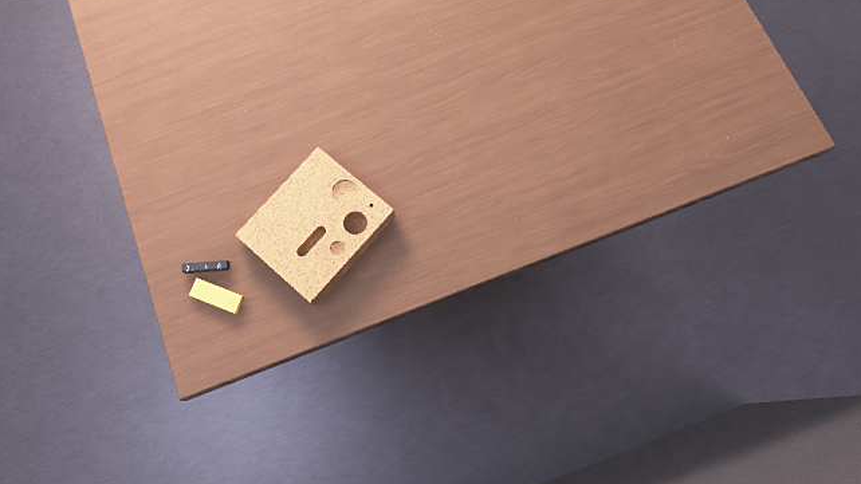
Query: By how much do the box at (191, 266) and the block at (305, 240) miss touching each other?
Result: 0.033 m
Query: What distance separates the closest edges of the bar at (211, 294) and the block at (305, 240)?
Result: 0.056 m
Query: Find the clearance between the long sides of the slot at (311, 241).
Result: 0.015 m
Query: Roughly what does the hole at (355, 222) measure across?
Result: 0.034 m
